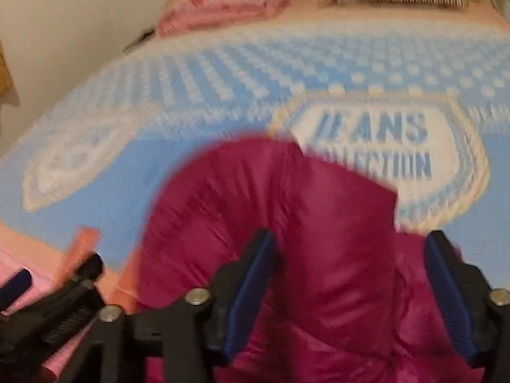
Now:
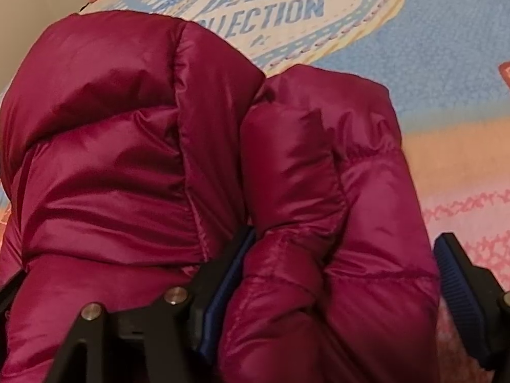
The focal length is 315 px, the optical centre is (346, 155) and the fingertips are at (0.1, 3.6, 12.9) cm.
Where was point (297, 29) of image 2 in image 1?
[414, 189]
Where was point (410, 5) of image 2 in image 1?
[494, 180]
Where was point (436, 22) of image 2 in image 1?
out of view
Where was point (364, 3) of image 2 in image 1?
[461, 171]
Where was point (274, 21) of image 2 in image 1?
[392, 174]
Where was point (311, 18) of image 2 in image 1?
[422, 179]
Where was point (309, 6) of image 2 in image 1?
[418, 163]
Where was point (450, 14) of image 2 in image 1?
out of view
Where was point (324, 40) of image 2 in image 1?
[436, 208]
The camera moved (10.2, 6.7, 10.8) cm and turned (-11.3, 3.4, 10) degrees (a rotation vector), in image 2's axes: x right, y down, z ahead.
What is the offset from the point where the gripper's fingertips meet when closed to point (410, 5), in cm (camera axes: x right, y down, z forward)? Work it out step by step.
In image 1: (494, 180)
Lens distortion: too large to triangulate
Estimated depth ~ 26.6 cm
Right of the camera ~ 6.0 cm
Down from the camera ~ -14.0 cm
Offset = (right, down, depth) - fingertips = (6.0, -14.0, 26.6) - (0.1, 3.6, 12.9) = (5.9, -17.6, 13.7) cm
Is that point where the fingertips would close? no
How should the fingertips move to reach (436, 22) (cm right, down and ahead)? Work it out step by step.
In image 1: out of view, so can't triangulate
Estimated depth ~ 23.9 cm
Right of the camera ~ 7.5 cm
Down from the camera ~ -11.1 cm
Offset = (right, down, depth) - fingertips = (7.5, -11.1, 23.9) - (0.1, 3.6, 12.9) = (7.4, -14.7, 11.0) cm
Is that point where the fingertips would close? no
